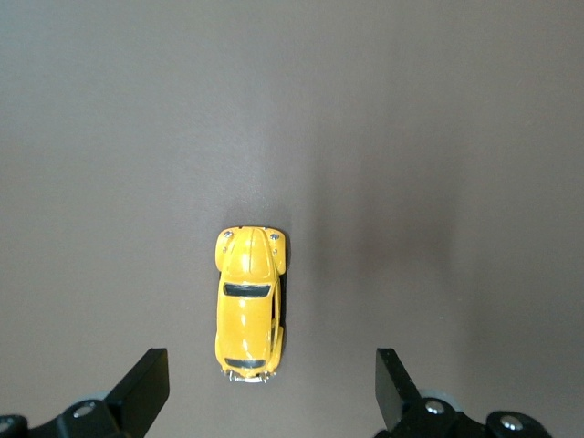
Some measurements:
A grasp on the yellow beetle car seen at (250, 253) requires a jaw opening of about 0.039 m.
